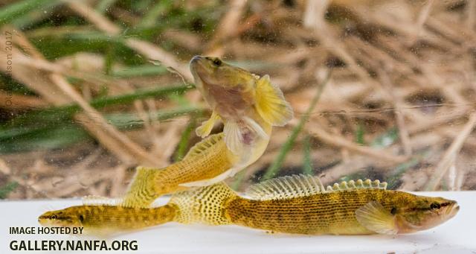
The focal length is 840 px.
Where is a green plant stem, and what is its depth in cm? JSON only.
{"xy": [294, 132], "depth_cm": 23.3}
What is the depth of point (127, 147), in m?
0.23
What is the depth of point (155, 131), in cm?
22.7
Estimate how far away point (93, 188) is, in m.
0.23
